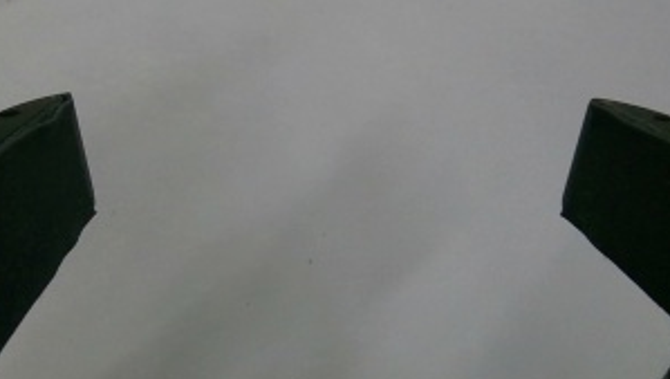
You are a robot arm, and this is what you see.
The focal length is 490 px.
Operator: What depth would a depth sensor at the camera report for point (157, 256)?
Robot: 15.8 centimetres
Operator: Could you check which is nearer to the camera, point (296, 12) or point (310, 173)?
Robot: point (310, 173)
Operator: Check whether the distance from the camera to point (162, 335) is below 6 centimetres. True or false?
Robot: false
